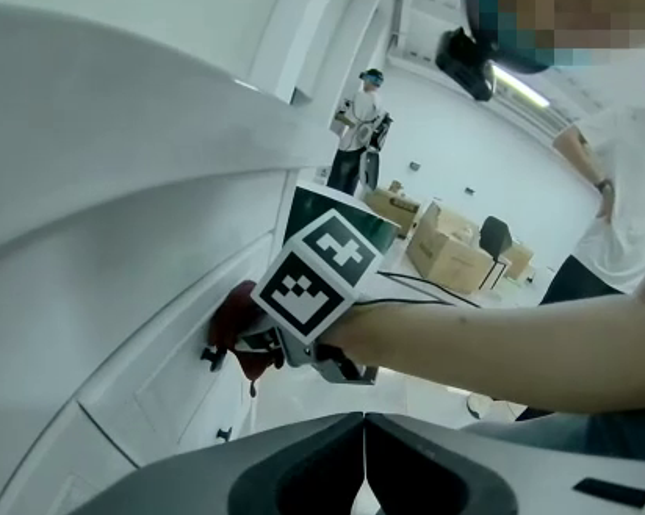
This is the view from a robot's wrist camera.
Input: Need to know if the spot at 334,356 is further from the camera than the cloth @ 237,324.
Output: No
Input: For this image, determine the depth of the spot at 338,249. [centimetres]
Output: Roughly 17.8cm.
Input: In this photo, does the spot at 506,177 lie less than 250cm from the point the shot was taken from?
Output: No
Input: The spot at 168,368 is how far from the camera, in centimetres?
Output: Roughly 17.1cm from the viewpoint.
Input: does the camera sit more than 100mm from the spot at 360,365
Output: Yes
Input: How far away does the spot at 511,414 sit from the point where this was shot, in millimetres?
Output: 952mm, roughly.
